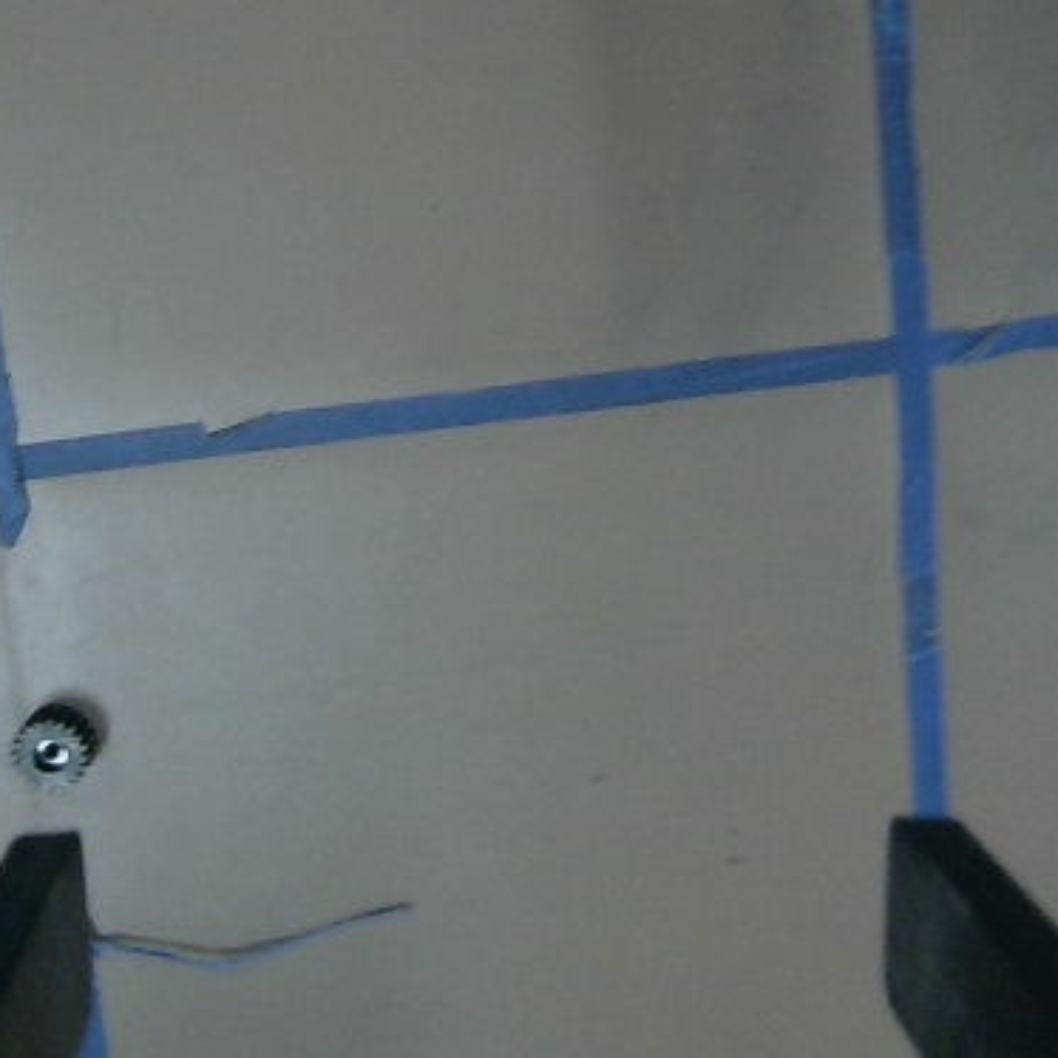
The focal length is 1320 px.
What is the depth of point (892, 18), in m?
0.342
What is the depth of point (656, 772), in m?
0.372
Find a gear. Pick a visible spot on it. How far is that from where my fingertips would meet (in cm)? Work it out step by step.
Where the fingertips would meet: pixel (477, 852), depth ≈ 16.0 cm
Gear: pixel (55, 744), depth ≈ 36.7 cm
Ahead = object depth - fingertip depth = 36.7 - 16.0 = 20.7 cm
Right of the fingertips ≈ -10.2 cm
Down from the fingertips ≈ 4.5 cm
Total distance = sqrt(ahead^2 + right^2 + down^2) = sqrt(20.7^2 + (-10.2)^2 + 4.5^2) = 23.5 cm
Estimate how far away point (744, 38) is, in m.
0.342
